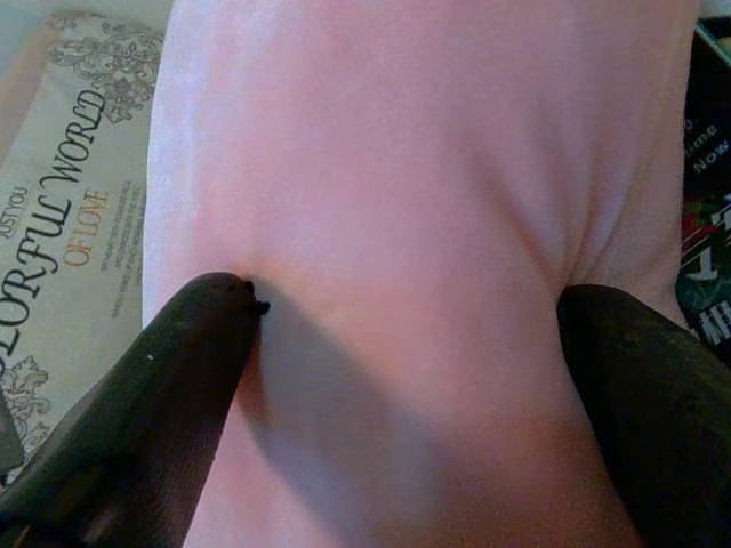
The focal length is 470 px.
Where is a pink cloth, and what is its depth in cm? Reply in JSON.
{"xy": [412, 168], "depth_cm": 8.2}
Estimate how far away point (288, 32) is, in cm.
9.2
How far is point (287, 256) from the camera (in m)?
0.093
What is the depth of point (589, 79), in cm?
8.7
